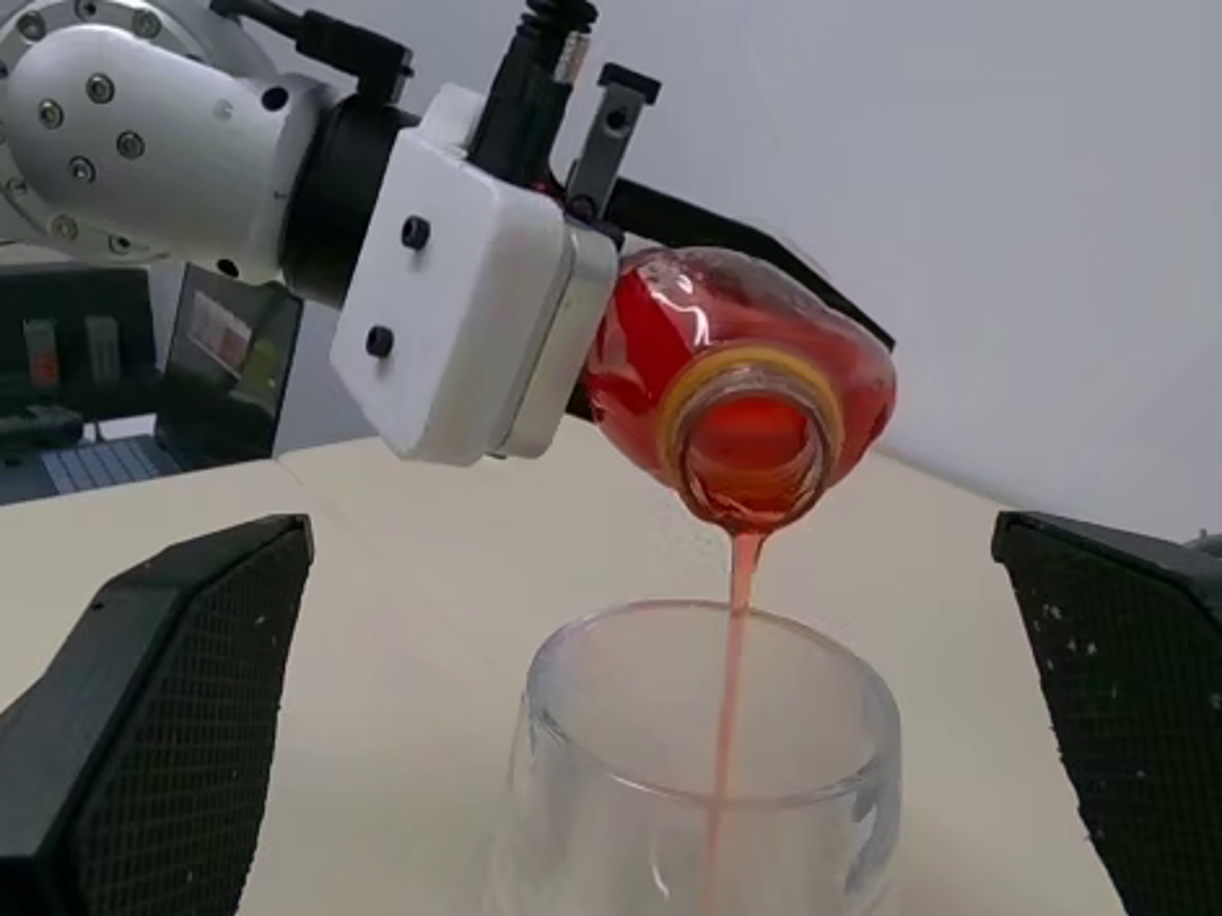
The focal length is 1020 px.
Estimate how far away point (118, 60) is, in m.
0.207
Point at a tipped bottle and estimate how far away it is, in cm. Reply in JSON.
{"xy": [735, 382], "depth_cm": 16.8}
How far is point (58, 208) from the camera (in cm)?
22.1
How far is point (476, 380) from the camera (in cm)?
16.8
